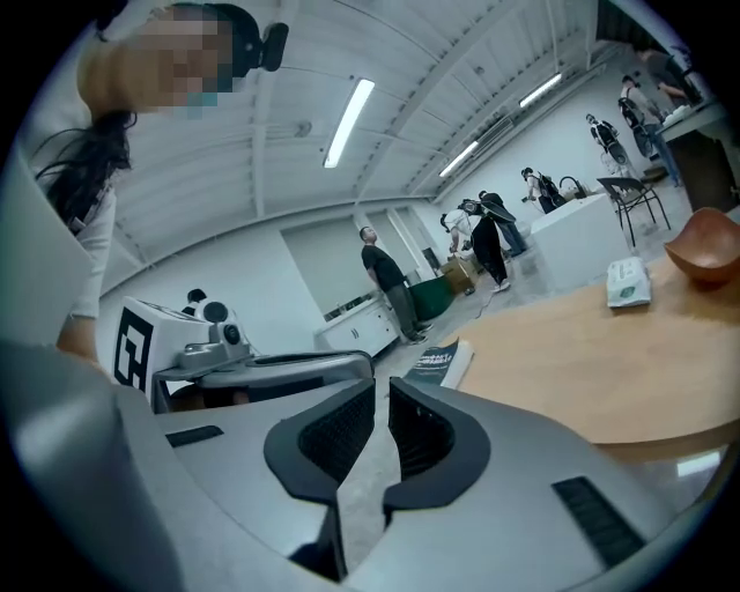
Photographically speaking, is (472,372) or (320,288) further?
(320,288)

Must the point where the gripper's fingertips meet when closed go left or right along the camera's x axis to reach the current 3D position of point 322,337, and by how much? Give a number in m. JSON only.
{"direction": "left", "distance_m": 0.667}

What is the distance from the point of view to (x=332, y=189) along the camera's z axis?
287.4cm

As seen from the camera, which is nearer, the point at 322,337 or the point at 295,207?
the point at 322,337

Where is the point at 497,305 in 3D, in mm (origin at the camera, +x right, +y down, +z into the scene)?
(1403, 130, 1808)

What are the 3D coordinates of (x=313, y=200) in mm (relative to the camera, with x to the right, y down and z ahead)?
(-1137, -1681, 2794)

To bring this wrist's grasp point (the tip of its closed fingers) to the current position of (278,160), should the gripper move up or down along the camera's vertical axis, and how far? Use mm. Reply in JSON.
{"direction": "up", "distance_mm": 1781}

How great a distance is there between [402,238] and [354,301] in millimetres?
2059

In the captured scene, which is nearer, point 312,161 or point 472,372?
point 472,372

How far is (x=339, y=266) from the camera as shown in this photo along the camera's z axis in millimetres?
3038

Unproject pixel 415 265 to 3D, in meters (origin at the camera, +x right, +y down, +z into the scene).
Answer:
(0.896, -0.693, 4.030)

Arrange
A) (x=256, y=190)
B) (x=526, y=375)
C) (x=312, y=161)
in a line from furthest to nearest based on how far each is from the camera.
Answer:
(x=312, y=161), (x=256, y=190), (x=526, y=375)

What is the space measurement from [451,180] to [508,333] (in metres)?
5.352

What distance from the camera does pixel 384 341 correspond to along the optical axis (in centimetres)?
230.5

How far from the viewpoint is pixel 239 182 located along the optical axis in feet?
5.486

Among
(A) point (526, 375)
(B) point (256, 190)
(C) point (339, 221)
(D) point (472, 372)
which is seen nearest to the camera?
(A) point (526, 375)

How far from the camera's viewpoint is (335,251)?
10.171 feet

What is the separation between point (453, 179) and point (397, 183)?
1829 mm

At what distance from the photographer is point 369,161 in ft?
8.635

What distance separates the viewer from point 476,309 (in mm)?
2094

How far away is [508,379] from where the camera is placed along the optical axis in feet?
1.021

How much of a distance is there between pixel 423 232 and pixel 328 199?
2623 millimetres

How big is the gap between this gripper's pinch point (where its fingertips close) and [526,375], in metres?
0.389

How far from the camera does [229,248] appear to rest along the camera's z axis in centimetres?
205.5

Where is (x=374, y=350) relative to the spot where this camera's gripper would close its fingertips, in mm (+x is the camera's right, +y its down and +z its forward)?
(-40, 674, 2086)

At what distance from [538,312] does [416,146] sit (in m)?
3.583

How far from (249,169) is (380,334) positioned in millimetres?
2756
